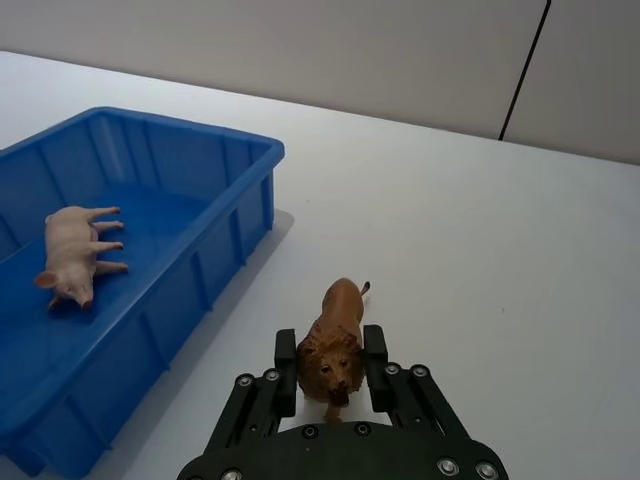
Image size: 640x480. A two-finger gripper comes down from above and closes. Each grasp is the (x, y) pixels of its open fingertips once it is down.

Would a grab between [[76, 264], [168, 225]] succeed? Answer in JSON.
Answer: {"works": false, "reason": "finger_hits_object"}

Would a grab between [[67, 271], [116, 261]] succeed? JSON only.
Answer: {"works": false, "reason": "too_narrow"}

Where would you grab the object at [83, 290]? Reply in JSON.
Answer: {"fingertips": [[27, 261], [155, 256]]}

